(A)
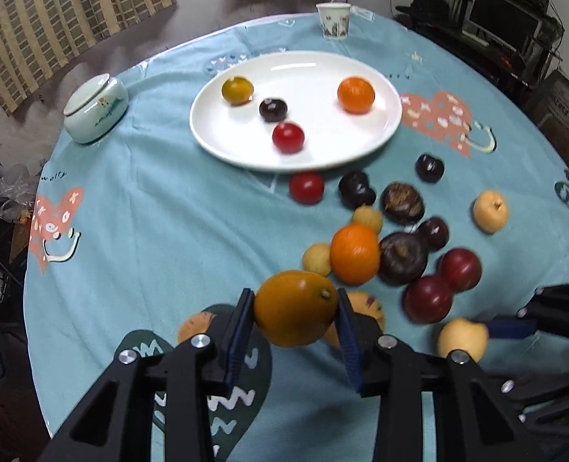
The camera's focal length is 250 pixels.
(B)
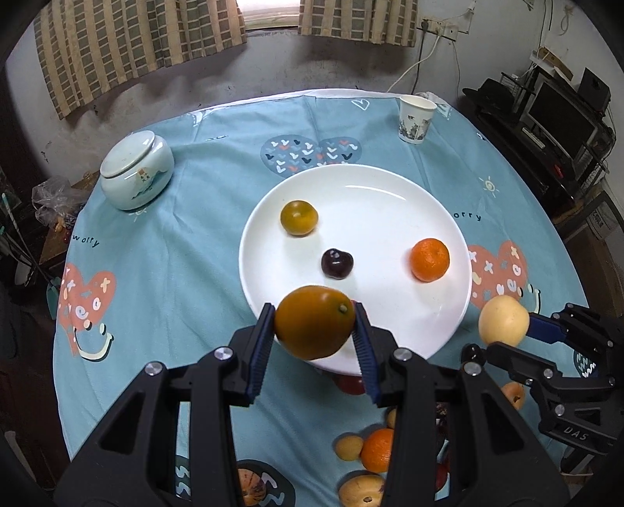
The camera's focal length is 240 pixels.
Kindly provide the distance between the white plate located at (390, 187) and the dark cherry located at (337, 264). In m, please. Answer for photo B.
0.142 metres
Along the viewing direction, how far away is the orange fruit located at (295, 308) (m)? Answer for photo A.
0.101 metres
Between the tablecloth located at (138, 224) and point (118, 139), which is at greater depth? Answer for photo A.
point (118, 139)
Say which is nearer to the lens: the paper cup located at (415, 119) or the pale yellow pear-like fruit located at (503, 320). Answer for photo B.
the pale yellow pear-like fruit
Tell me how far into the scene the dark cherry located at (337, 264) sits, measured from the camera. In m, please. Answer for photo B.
0.235 metres
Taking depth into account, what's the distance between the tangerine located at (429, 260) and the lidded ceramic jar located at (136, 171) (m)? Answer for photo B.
0.391 metres
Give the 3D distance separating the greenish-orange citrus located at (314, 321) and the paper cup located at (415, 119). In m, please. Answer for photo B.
0.405 metres
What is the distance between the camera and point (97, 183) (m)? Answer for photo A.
0.273 metres
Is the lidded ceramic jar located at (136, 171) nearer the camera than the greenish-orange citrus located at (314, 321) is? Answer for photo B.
no
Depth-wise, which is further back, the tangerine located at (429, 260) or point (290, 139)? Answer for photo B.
point (290, 139)
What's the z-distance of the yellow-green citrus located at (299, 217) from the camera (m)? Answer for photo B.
0.251 metres
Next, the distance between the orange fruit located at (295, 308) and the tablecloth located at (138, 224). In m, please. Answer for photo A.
0.214 metres
